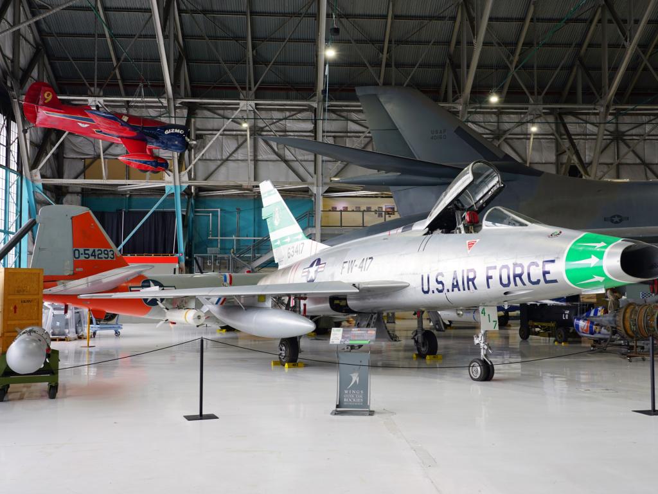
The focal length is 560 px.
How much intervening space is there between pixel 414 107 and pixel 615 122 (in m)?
17.9

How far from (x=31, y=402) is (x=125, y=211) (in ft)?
82.9

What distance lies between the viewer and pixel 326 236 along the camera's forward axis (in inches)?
1158

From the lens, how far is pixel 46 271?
1175 cm

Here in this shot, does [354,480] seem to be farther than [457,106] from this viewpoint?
No

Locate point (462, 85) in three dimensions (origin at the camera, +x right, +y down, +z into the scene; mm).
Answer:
(4837, -5811, 20188)

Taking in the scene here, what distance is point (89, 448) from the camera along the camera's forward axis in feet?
13.8

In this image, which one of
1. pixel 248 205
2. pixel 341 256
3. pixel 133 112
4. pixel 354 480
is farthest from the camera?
pixel 248 205

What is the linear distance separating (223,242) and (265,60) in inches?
423

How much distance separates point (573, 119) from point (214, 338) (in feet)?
63.9

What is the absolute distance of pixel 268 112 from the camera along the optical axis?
25188 millimetres

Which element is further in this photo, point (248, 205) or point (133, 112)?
point (248, 205)

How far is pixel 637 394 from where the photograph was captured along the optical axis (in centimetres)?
661

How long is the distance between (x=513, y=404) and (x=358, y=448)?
7.99 ft

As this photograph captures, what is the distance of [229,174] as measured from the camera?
26.9m

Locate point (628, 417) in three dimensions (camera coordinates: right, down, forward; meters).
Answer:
(2.84, 1.61, 5.29)

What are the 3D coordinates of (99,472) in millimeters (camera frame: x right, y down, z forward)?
(-1472, 1447, 3594)

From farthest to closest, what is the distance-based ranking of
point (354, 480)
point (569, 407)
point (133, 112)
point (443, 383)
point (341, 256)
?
point (133, 112) → point (341, 256) → point (443, 383) → point (569, 407) → point (354, 480)

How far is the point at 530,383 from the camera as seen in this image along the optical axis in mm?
7457

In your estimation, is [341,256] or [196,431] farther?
[341,256]

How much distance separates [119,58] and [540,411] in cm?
2325

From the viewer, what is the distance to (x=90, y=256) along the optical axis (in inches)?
488

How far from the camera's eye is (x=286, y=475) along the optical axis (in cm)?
355
